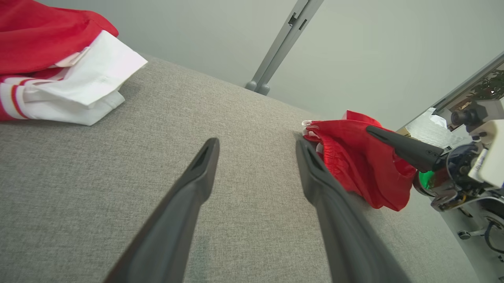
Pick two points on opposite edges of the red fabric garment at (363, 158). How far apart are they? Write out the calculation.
Physical span ≈ 15.8 cm
Edge pixels: (333, 120), (402, 208)
Span in pixels = √((402 − 333)² + (208 − 120)²) = 112 px
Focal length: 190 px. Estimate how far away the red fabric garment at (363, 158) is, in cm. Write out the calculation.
Distance from the camera = focal length × physical span ÷ span in pixels = 190 × 15.8 ÷ 112 = 26.8 cm
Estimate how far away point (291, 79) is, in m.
0.66
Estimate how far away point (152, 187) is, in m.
0.17
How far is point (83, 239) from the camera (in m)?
0.12
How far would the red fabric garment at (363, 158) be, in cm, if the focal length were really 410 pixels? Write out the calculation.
Distance from the camera = focal length × physical span ÷ span in pixels = 410 × 15.8 ÷ 112 = 57.8 cm
